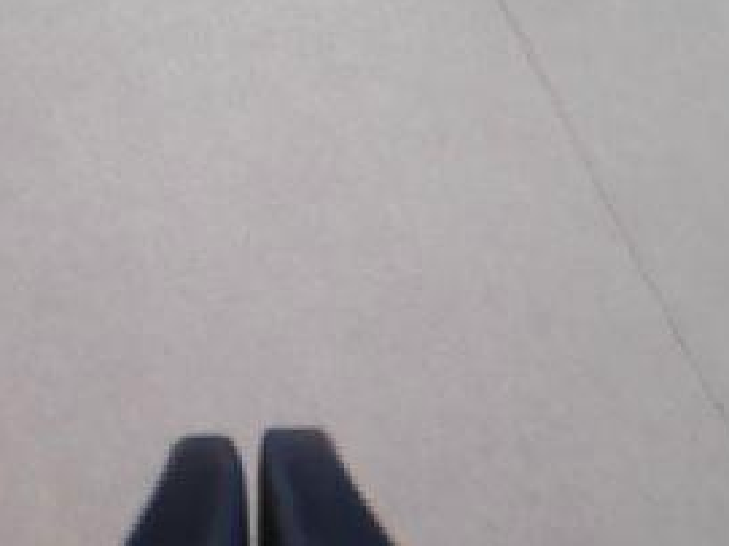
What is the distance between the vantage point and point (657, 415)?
322 millimetres

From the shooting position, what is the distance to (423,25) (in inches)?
15.17

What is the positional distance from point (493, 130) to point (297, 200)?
6.2 cm

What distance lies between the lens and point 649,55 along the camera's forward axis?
1.296ft

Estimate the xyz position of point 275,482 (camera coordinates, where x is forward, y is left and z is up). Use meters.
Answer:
(0.105, 0.007, -0.016)

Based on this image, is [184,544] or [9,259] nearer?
[184,544]

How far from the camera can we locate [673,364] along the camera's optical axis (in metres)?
0.332

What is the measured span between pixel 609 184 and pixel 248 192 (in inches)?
3.85

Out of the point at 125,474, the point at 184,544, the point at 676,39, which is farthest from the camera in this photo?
the point at 676,39

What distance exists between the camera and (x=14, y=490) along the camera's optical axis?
0.919 ft

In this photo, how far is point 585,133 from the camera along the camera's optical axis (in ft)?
1.220

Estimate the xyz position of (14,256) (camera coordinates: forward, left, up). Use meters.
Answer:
(0.313, 0.084, 0.004)

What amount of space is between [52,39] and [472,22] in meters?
0.122

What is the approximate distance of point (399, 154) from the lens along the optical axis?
355 mm

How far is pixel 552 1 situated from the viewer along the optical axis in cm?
40.2

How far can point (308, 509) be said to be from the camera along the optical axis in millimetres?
101

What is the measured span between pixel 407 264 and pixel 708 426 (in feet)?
0.259

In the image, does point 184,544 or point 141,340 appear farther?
point 141,340

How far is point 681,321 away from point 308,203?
0.097 meters

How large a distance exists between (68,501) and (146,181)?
8.9 cm

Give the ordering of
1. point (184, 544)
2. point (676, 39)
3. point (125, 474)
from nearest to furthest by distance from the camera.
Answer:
point (184, 544) < point (125, 474) < point (676, 39)

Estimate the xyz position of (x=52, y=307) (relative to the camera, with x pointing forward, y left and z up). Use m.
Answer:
(0.307, 0.073, -0.008)

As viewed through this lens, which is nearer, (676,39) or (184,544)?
(184,544)
